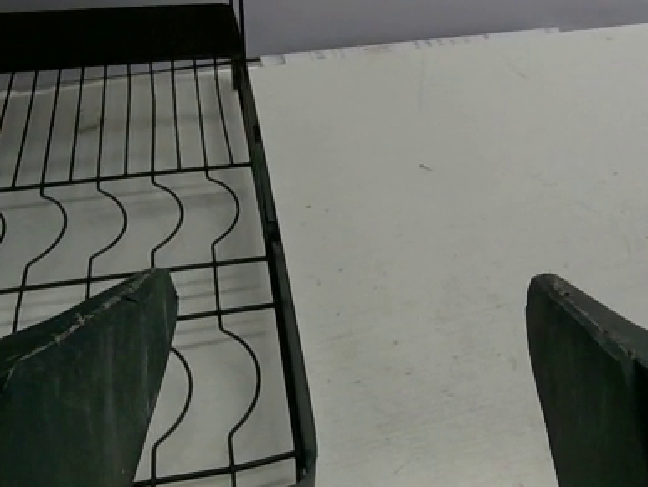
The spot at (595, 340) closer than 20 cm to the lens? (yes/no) yes
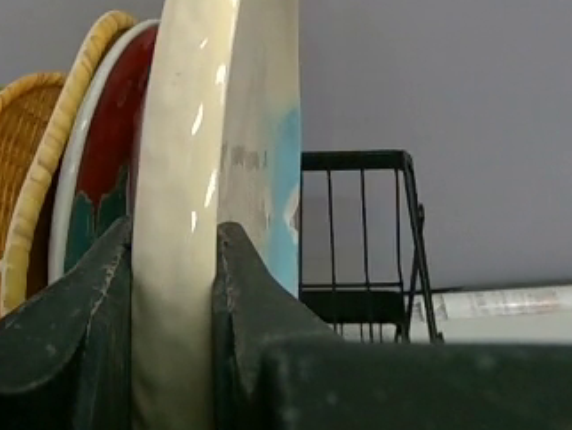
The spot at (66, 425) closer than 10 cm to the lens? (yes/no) yes
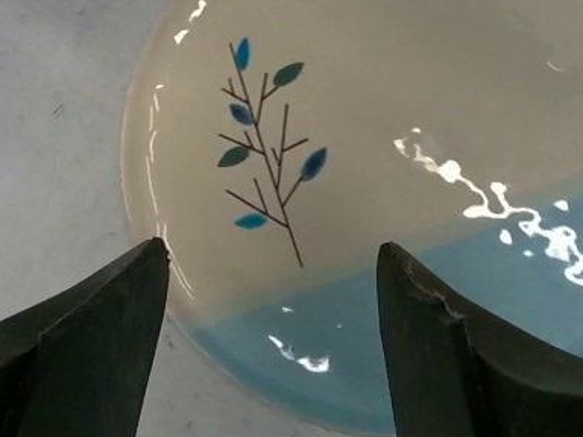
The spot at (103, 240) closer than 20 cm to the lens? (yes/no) no
